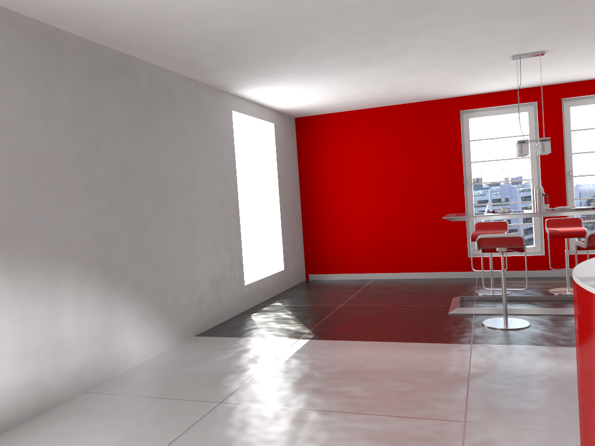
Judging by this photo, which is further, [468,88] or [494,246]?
[468,88]

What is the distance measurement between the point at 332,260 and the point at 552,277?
313cm

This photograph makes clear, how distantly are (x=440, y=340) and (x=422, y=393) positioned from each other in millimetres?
1232

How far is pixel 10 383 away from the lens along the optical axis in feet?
10.3

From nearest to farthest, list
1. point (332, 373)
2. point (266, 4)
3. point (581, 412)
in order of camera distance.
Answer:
point (581, 412)
point (266, 4)
point (332, 373)

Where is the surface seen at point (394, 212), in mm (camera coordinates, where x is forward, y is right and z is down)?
(7746, 1454, -153)

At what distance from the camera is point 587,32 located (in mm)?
4640

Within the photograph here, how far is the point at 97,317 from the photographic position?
3.86 m

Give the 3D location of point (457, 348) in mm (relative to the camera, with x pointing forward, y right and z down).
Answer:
(4135, 1285, 1005)

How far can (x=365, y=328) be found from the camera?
496 centimetres

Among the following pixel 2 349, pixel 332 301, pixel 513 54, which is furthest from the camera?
pixel 332 301

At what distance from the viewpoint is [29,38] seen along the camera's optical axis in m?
3.41

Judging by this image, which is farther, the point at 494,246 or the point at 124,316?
the point at 494,246

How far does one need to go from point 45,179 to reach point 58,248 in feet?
1.58

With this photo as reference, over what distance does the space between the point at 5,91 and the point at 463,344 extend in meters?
3.80

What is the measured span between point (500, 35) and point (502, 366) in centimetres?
283

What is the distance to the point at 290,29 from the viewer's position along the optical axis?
4.00 meters

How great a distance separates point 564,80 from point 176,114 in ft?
16.4

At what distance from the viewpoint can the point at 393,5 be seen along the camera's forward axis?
3652 millimetres

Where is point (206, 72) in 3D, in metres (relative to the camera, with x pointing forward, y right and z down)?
(5.10, -0.90, -1.49)

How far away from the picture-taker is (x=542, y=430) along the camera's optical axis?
2.64 meters

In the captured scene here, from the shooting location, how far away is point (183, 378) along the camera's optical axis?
3.84 m

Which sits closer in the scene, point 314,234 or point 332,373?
point 332,373
